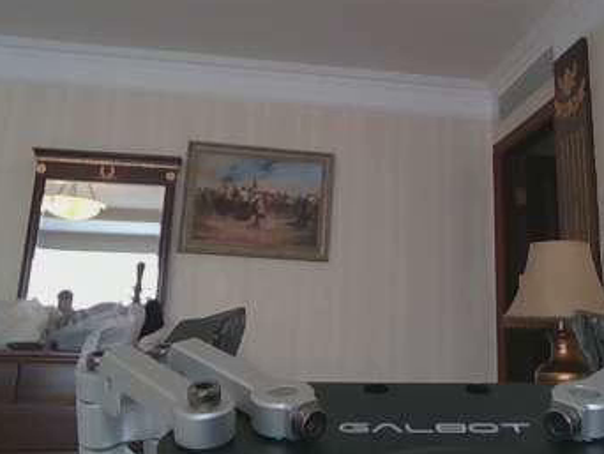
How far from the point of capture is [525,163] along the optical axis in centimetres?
391.1

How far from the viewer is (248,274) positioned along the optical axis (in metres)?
3.835

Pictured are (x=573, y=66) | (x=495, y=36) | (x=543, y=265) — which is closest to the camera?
(x=543, y=265)

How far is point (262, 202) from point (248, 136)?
1.285 ft

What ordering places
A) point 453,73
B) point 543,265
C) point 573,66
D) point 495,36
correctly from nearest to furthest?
point 543,265, point 573,66, point 495,36, point 453,73

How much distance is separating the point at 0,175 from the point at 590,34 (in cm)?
305.6

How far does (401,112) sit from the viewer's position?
13.383 feet

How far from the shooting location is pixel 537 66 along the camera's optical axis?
11.249ft

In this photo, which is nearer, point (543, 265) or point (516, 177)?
point (543, 265)

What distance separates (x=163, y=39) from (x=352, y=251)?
1.562 meters

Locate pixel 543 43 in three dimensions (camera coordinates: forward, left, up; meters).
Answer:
(3.359, -1.228, 0.937)

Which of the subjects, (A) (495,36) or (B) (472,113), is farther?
(B) (472,113)

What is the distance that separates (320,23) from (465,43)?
0.797 m

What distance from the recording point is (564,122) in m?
3.079

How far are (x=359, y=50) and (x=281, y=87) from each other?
53.0 centimetres

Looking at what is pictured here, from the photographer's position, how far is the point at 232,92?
13.136ft

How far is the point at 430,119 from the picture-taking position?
408.7cm

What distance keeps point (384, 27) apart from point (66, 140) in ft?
5.988

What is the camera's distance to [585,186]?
9.406ft

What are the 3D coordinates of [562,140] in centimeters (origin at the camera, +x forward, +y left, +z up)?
(307.8, -120.5, 39.9)

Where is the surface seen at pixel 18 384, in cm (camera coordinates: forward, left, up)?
(316.4, 120.3, -66.4)

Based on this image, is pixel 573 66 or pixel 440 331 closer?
pixel 573 66

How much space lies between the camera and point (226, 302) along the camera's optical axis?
3.768m
